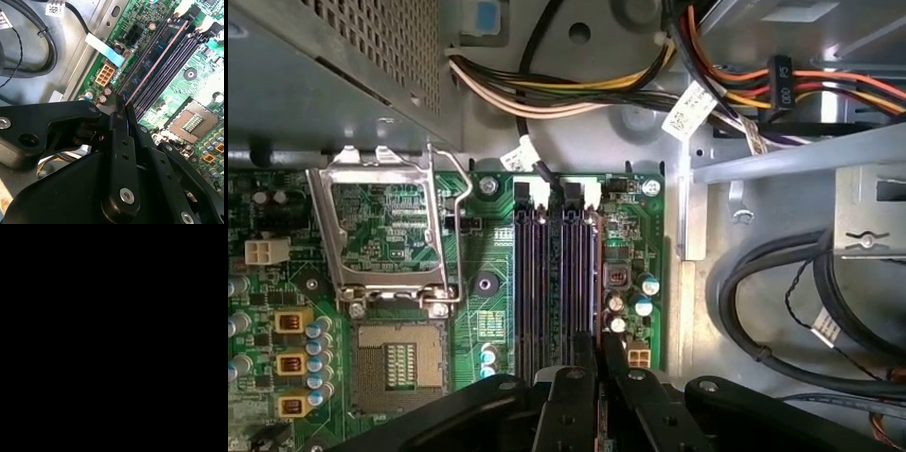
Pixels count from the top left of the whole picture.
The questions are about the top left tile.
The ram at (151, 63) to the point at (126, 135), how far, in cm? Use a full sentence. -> The estimated distance from the point at (126, 135) to the ram at (151, 63) is 8.3 cm.
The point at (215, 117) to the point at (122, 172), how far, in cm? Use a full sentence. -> The estimated distance from the point at (122, 172) to the point at (215, 117) is 15.2 cm.
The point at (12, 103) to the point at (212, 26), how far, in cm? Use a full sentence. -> The estimated distance from the point at (212, 26) to the point at (12, 103) is 20.7 cm.
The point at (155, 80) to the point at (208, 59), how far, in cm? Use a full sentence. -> The estimated distance from the point at (208, 59) to the point at (155, 80) is 5.0 cm.
